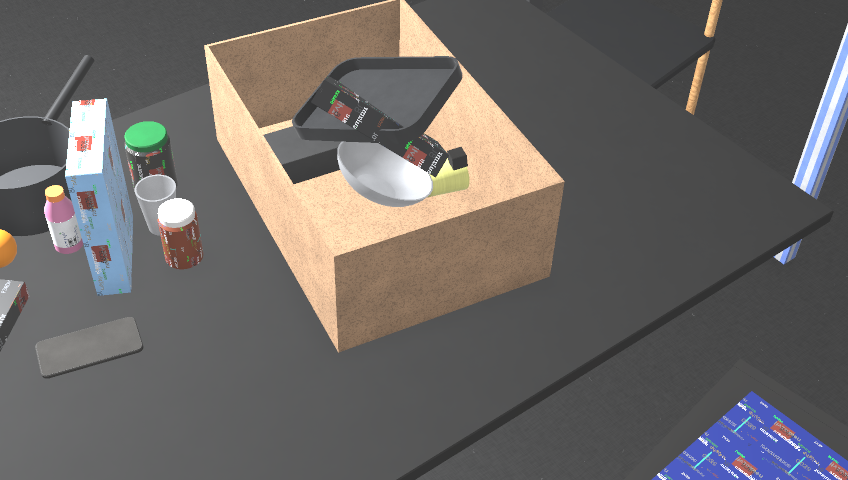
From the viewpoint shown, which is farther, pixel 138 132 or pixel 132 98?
pixel 132 98

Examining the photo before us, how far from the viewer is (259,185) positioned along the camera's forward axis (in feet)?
6.256

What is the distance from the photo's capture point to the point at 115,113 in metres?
3.567

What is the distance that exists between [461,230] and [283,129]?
530 mm

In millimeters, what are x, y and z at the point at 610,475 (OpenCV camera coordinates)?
(450, 569, 2612)

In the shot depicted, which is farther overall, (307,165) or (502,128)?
(307,165)

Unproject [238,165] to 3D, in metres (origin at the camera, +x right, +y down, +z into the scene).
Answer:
(-0.346, -0.139, 2.018)

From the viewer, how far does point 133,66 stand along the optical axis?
3.757 meters

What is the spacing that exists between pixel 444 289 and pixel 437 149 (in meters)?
0.230

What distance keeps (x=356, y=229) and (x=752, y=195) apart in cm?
75.4

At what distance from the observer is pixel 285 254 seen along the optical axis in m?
1.884

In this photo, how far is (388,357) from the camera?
1744mm

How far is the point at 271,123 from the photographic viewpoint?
2157 mm

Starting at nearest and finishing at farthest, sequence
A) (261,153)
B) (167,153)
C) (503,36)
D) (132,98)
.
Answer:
(261,153), (167,153), (503,36), (132,98)

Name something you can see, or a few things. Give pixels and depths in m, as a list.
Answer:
- bowl (382, 174): 1.959 m
- jar (149, 151): 1.916 m

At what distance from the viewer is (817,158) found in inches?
113.09

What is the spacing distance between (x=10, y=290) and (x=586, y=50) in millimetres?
1300

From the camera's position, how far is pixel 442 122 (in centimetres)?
209.7
